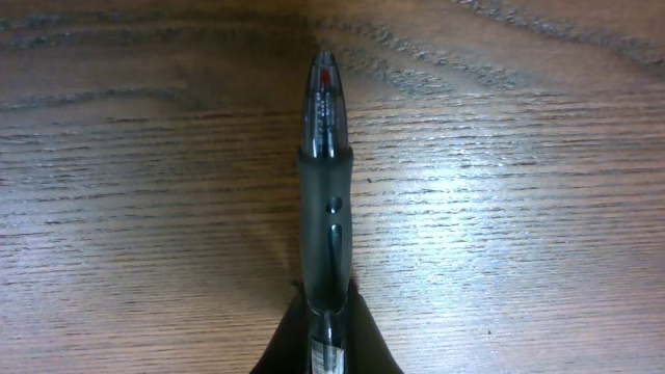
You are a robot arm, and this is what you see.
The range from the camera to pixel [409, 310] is 10cm.
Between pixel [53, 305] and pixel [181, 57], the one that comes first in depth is pixel [181, 57].
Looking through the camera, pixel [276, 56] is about 6cm away.
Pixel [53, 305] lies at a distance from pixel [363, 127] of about 10cm.
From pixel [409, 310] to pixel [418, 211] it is 4cm.
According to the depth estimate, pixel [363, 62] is 7cm from the camera.
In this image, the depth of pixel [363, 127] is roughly 7cm.
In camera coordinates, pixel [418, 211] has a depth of 9cm.
